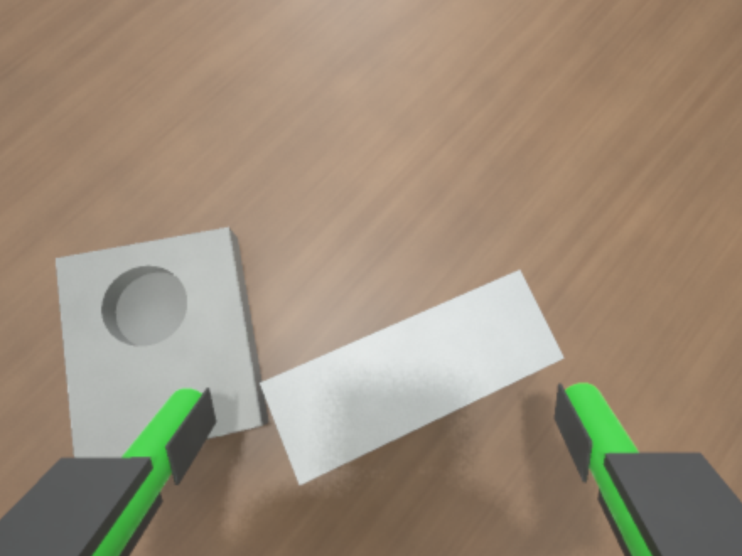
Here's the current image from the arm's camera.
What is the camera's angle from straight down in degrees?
13
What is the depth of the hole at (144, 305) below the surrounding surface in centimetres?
1.1
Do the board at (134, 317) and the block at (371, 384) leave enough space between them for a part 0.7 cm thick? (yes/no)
No.
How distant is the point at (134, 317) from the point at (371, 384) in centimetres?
10.1
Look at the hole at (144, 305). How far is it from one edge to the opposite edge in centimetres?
3.1
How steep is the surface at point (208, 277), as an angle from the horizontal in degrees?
0
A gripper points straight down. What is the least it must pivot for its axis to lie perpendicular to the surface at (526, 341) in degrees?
0
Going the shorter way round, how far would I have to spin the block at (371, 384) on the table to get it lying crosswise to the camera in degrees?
23
